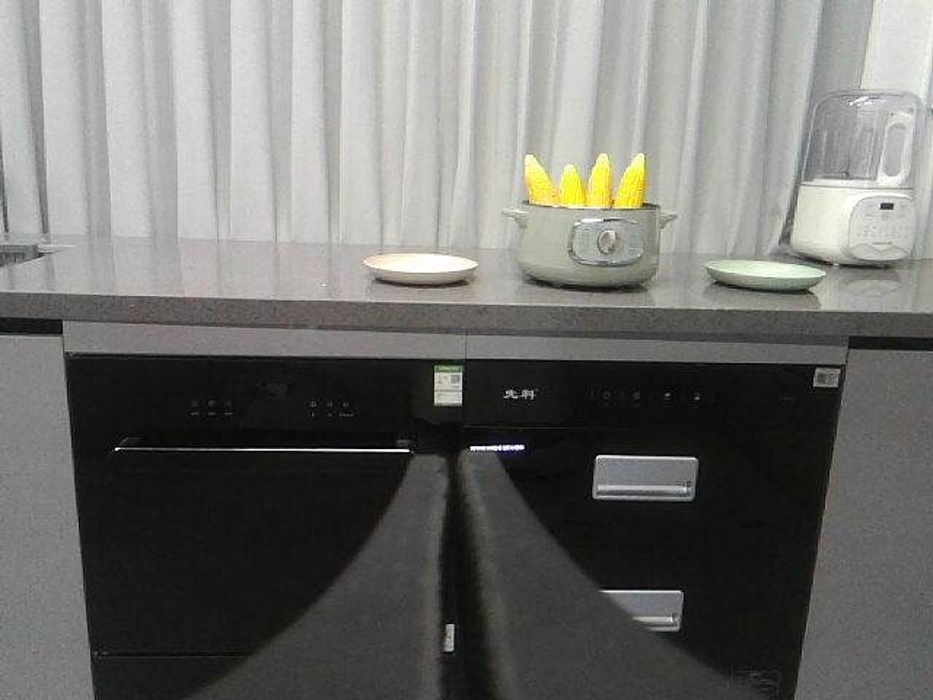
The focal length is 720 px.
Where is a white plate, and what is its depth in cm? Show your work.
Pixel: (448, 270)
Edges: (369, 269), (474, 269)
Apparent size = 474 - 369 = 105 px
True size: about 17.2 cm
Distance = focal length * true size / apparent size = 720 * 17.2 / 105 = 117.9 cm
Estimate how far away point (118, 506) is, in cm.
109.4
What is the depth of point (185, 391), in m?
1.074
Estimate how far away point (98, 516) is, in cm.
109.6
